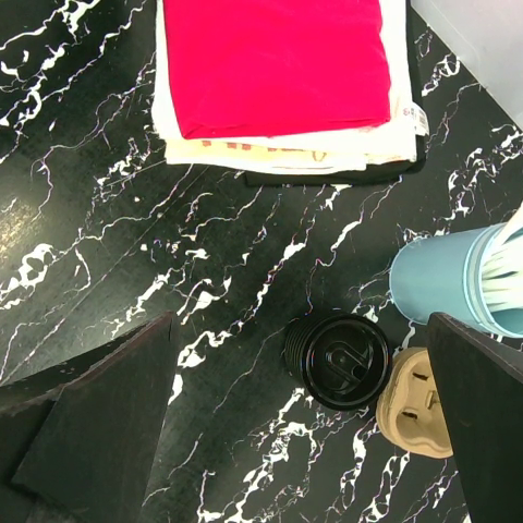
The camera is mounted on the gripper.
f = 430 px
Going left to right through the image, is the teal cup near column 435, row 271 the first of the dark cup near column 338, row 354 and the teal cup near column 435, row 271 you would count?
no
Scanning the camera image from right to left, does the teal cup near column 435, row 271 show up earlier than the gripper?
yes
